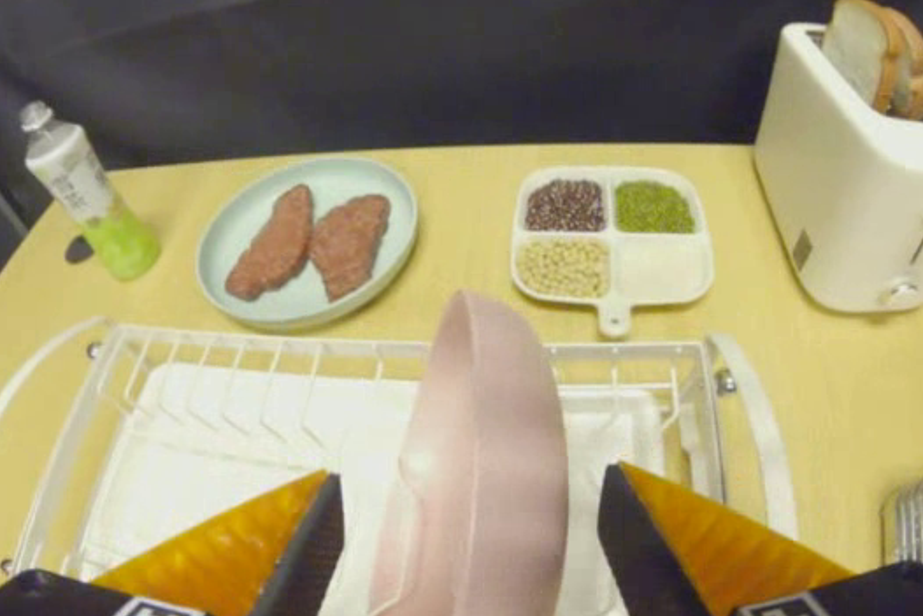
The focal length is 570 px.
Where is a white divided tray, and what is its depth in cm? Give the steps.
Pixel: (611, 250)
Edge pixels: (509, 252), (713, 252)
Apparent size = 713 - 509 = 204 px
True size: about 16.8 cm
Distance from the camera = focal length * true size / apparent size = 570 * 16.8 / 204 = 46.9 cm
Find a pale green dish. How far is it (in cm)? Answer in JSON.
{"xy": [307, 241], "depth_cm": 47.3}
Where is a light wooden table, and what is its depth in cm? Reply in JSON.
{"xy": [843, 386], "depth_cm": 33.0}
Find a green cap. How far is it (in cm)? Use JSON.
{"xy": [130, 250], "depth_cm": 48.4}
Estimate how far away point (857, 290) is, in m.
0.351
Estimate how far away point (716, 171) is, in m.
0.519
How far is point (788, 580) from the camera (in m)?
0.078
